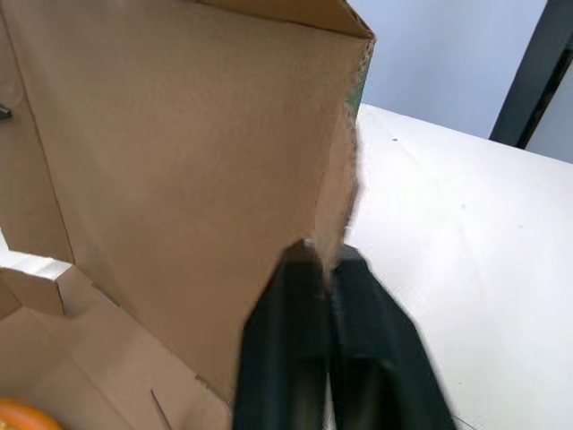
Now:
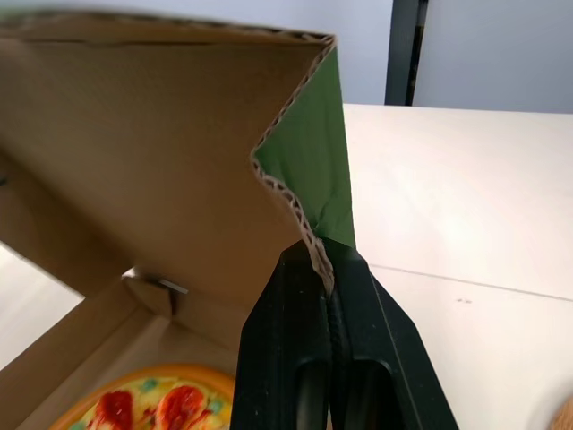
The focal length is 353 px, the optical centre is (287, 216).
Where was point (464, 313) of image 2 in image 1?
out of view
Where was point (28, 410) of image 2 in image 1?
out of view
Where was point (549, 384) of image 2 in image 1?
out of view
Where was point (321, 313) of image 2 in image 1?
on the gripper
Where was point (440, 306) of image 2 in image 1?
out of view
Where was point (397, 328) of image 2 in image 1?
on the gripper
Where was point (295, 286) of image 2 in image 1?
on the gripper
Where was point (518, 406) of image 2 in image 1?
out of view
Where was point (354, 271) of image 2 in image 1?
on the gripper
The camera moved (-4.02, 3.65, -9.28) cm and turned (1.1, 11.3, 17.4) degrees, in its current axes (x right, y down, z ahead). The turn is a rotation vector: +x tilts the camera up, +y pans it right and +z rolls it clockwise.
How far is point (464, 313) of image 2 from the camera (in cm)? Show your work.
Match in image 1: out of view, so can't triangulate
Depth by eye ≈ 28.9 cm
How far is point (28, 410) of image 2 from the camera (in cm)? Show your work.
Match in image 1: out of view, so can't triangulate
Depth by eye ≈ 25.8 cm
